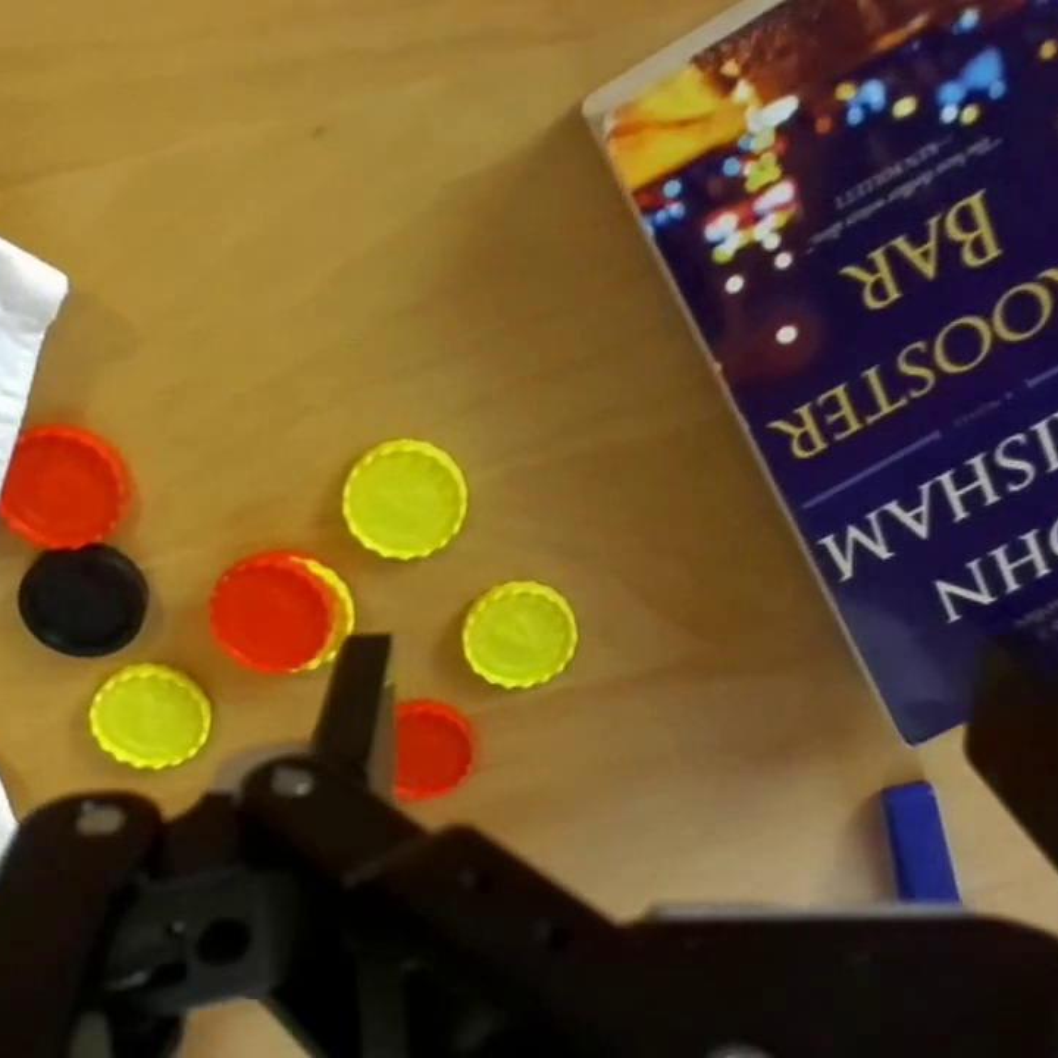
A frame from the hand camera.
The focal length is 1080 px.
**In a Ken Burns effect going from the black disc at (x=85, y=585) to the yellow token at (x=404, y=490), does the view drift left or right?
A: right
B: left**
A

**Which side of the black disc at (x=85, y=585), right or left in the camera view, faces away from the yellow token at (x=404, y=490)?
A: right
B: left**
B

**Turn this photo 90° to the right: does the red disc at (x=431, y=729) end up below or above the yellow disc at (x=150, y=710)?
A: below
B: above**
A

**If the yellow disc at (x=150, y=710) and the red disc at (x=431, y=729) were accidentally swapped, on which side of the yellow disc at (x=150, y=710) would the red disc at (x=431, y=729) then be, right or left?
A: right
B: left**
B

